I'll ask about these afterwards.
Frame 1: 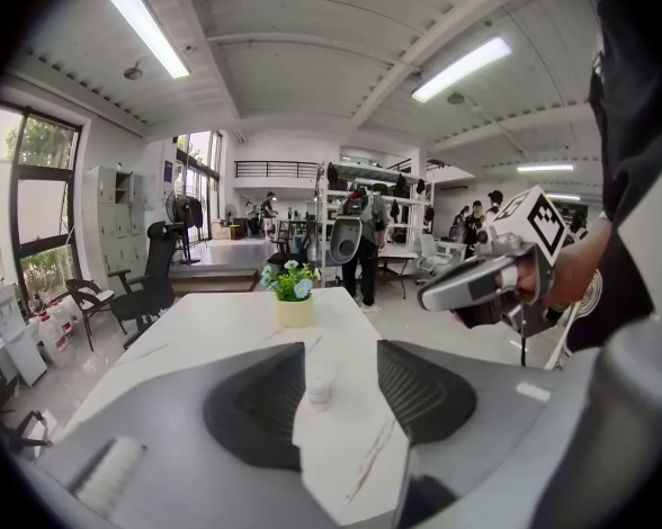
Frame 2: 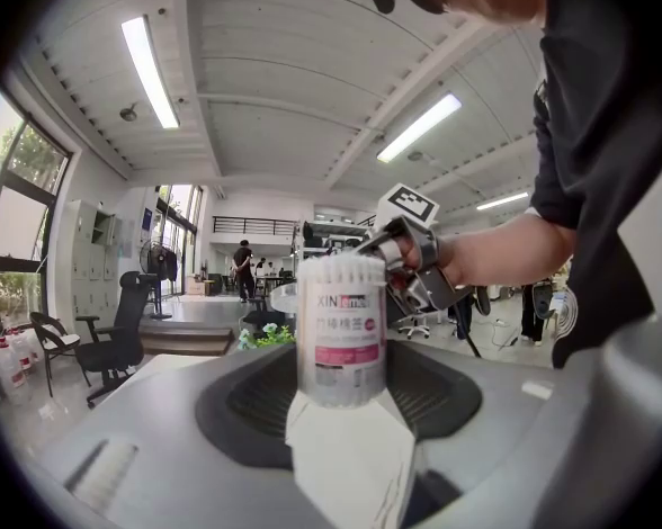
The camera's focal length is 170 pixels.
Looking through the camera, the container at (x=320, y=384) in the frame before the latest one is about 22 centimeters away.
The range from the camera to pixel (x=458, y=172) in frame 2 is 235 centimeters.
